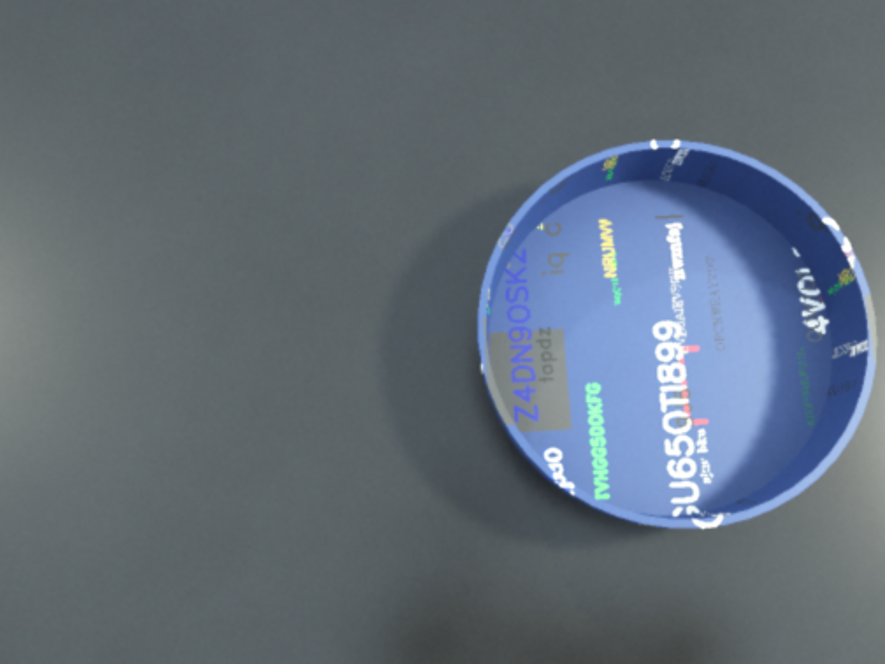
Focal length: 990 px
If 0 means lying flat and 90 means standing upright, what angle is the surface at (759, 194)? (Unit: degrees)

approx. 86°

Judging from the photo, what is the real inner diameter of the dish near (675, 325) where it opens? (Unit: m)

approx. 0.080 m

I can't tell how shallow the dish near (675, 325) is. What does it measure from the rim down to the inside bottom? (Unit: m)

approx. 0.018 m

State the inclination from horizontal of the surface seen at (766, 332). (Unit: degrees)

approx. 0°

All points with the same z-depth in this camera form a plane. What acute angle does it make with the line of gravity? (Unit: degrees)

approx. 79°

